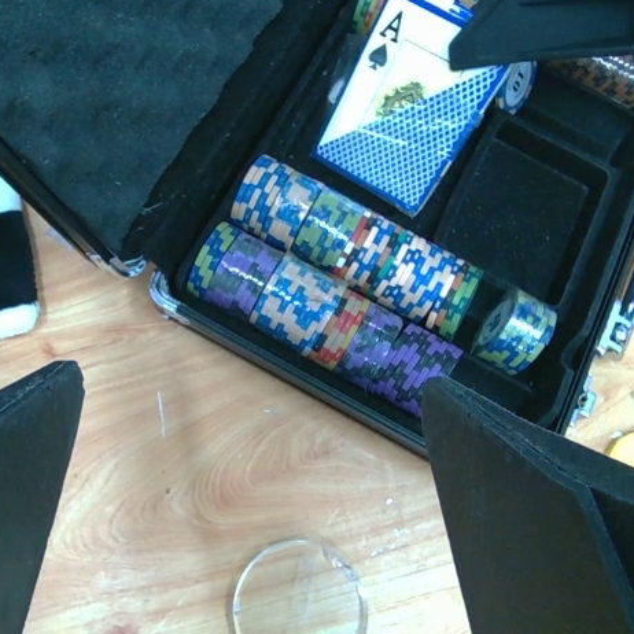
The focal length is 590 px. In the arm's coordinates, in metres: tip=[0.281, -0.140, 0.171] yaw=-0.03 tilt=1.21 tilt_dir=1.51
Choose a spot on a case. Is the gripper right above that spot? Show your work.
Case: at (120, 85)
Spot straight below the gripper: (227, 451)
Gap right in the image ~ -0.055 m
Gap up in the image ~ 0.144 m
Image right, in the arm's axes = (cos(yaw), sin(yaw)) = (cos(-0.03), sin(-0.03)) = (1.000, -0.030)
Image up, in the arm's axes = (-sin(yaw), cos(yaw)) = (0.030, 1.000)
Move = gap right * image right + gap up * image up = -0.055 * (1.000, -0.030) + 0.144 * (0.030, 1.000) = (-0.051, 0.146) m
Goal = tip + move = (0.281, -0.140) + (-0.051, 0.146) = (0.230, 0.006) m
Length of the move = sqrt((-0.051)**2 + 0.146**2) = 0.155 m
Lined up (within 0.02 m)? 0.155 >= 0.02, so no
